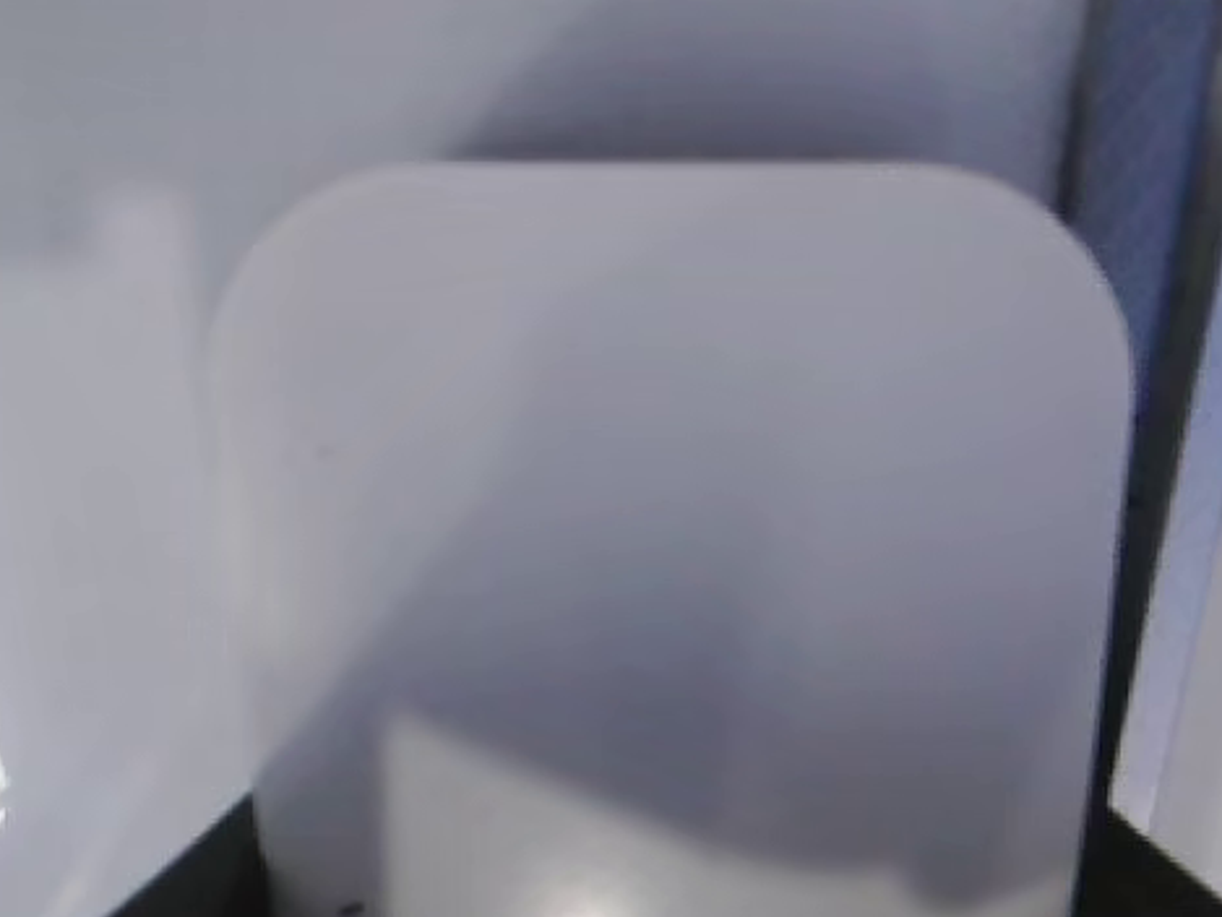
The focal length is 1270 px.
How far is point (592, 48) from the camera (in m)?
0.105
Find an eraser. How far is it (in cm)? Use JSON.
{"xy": [670, 702], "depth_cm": 9.7}
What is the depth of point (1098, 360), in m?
0.089
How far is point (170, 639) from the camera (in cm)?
13.2
